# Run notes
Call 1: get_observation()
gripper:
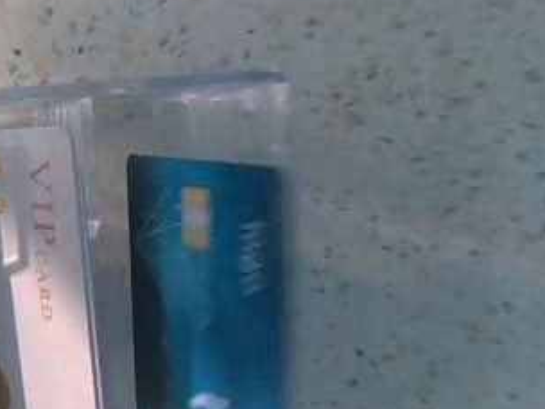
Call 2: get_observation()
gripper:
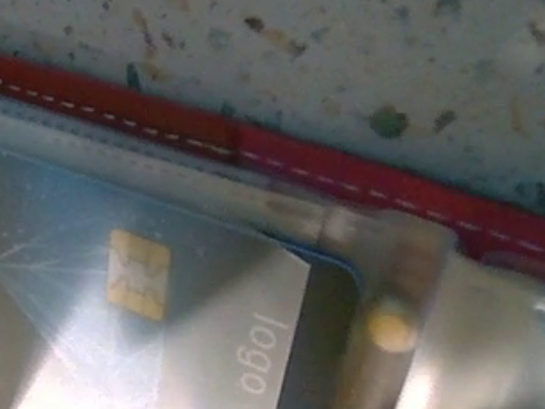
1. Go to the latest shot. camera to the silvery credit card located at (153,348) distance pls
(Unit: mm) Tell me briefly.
Close to 90 mm.
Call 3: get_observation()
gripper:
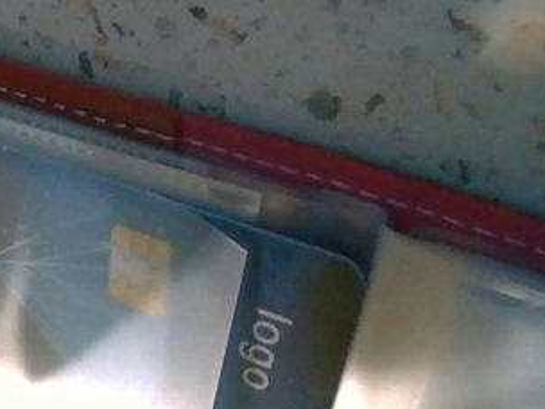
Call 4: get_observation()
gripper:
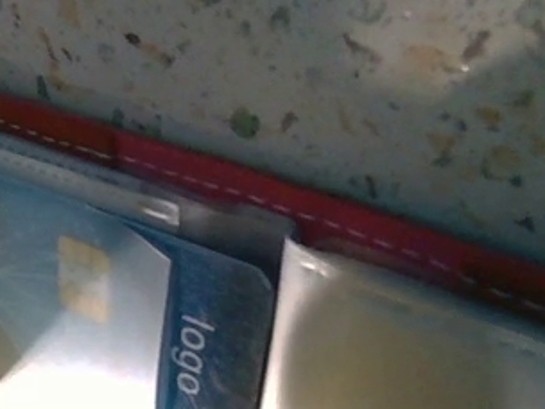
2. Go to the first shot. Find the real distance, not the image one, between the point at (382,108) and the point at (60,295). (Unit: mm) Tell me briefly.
My estimate is 96 mm.
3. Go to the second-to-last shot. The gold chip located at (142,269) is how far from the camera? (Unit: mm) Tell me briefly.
I'd estimate 87 mm.
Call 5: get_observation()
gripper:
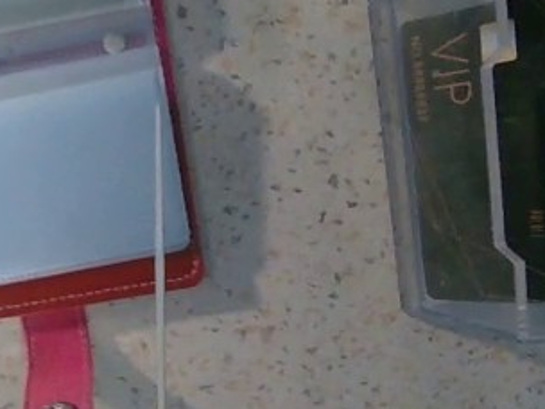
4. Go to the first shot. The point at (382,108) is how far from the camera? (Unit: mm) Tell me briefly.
It's 184 mm away.
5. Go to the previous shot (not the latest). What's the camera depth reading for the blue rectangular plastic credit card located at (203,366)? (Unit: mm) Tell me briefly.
88 mm or so.
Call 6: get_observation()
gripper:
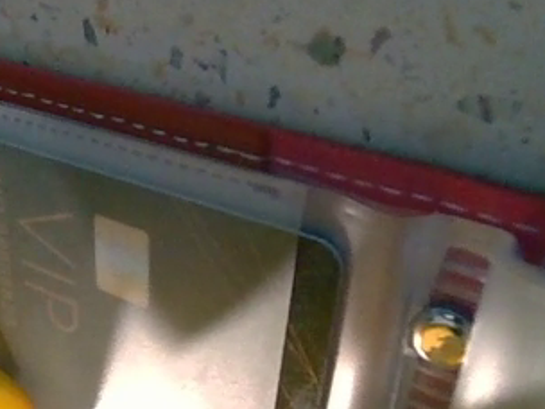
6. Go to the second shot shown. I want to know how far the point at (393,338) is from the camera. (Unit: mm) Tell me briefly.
Looks like 75 mm.
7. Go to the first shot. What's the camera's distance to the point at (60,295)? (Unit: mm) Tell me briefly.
Around 128 mm.
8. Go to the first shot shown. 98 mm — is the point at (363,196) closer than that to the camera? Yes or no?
no
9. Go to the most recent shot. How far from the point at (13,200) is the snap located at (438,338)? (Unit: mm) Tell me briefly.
60 mm or so.
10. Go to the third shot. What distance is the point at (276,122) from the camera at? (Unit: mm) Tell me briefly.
Its depth is about 81 mm.
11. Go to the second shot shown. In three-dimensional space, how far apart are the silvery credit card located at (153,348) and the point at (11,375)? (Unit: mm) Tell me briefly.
approx 31 mm
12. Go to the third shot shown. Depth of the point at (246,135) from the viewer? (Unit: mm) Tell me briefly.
Maybe 81 mm.
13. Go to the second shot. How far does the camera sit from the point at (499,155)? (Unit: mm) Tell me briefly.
I'd say 71 mm.
